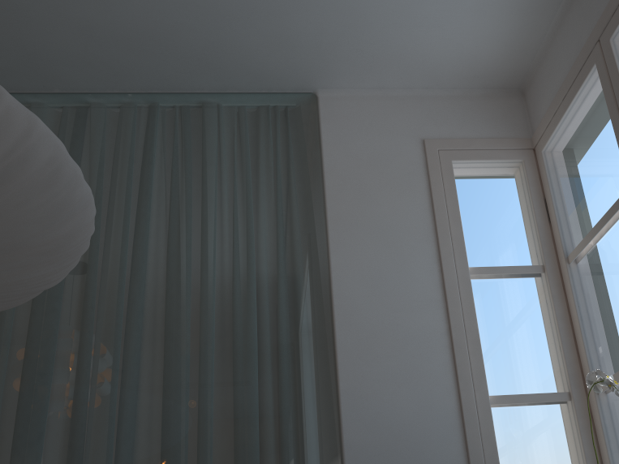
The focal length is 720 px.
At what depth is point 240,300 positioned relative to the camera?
2.76 m

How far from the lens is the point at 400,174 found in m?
3.07

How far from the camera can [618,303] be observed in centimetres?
2620

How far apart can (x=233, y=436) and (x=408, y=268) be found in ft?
3.11

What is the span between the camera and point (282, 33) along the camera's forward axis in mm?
2901

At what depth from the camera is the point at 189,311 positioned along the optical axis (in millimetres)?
2733

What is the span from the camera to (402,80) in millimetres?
3192

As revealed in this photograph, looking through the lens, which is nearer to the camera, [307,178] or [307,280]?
[307,280]

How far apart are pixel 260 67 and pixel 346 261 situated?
35.8 inches

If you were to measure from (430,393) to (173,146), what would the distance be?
147 cm

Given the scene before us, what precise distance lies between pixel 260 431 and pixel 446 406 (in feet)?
2.25

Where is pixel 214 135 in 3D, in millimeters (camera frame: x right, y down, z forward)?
(-404, -409, 3105)

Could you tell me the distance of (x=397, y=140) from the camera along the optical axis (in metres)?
3.14

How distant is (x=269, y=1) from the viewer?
2.75m

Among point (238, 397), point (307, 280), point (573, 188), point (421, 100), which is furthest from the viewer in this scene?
point (573, 188)

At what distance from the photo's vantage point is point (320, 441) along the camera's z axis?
253 cm

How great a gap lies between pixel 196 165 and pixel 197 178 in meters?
0.06

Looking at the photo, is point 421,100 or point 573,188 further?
point 573,188

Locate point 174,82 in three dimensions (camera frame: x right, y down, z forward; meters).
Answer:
(-0.58, -0.64, 3.14)

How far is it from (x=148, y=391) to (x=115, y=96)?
1321mm

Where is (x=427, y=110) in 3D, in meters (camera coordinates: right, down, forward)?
(0.53, -0.54, 3.23)

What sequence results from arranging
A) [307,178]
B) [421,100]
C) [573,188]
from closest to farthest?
[307,178] < [421,100] < [573,188]

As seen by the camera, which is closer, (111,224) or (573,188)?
(111,224)
